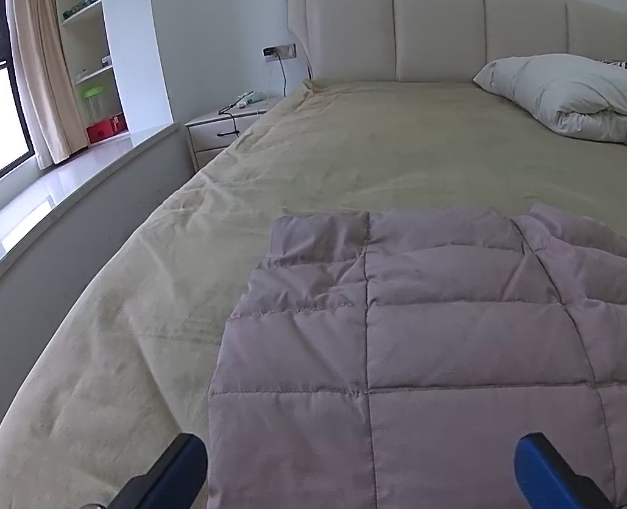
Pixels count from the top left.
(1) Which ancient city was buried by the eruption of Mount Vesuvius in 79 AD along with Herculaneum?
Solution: Pompeii was buried by that eruption.
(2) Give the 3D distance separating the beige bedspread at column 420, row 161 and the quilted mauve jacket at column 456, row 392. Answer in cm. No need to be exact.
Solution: ~59 cm
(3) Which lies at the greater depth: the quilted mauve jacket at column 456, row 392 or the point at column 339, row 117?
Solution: The point at column 339, row 117
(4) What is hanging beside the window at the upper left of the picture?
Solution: It is a curtain.
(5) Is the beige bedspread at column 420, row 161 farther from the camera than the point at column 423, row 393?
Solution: Yes
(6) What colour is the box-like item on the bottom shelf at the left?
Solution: The box-like item is red.
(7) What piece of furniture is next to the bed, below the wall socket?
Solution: A small nightstand
